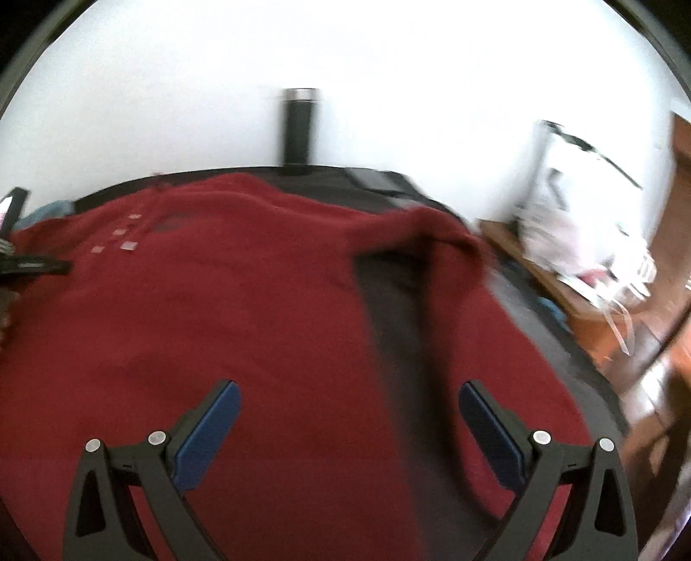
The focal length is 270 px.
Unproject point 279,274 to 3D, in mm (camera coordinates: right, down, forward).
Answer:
(-53, -24, 202)

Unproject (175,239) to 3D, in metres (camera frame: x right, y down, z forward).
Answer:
(-0.155, -0.060, 0.200)

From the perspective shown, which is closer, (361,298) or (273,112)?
(361,298)

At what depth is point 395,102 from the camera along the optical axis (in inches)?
18.19

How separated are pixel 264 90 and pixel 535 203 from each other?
78.2 centimetres

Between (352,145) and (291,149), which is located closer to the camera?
(291,149)

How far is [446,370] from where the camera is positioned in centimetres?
16.4

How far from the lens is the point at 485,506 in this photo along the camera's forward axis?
0.101 m

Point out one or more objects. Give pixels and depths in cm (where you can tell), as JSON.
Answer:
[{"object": "dark flask", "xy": [300, 128], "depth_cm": 41.1}, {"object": "red sweater", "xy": [242, 310], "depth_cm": 17.5}, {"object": "dark table", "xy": [578, 346]}]

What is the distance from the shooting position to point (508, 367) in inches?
6.76

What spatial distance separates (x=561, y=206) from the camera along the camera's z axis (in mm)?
531

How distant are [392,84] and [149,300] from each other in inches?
23.83

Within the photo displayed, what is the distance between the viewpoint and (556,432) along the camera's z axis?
0.134m

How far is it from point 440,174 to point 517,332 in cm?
57.6

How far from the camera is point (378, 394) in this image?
5.94 inches

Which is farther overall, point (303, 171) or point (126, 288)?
point (303, 171)

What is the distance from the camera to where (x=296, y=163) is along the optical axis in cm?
45.6

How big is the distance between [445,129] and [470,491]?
715 mm
